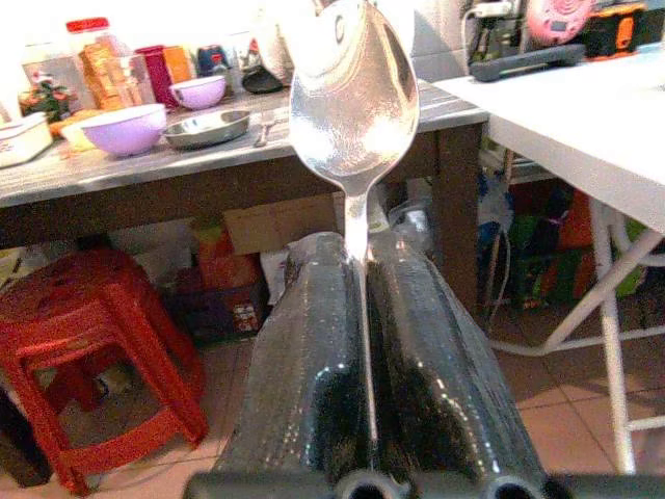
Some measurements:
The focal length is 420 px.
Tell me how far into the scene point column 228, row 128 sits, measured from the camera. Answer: approx. 649mm
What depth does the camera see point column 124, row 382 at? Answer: approx. 1199mm
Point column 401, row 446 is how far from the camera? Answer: approx. 62mm
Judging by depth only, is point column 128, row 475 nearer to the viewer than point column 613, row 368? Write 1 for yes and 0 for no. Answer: 0
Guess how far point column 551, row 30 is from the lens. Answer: approx. 824mm
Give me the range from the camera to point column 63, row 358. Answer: approx. 812mm
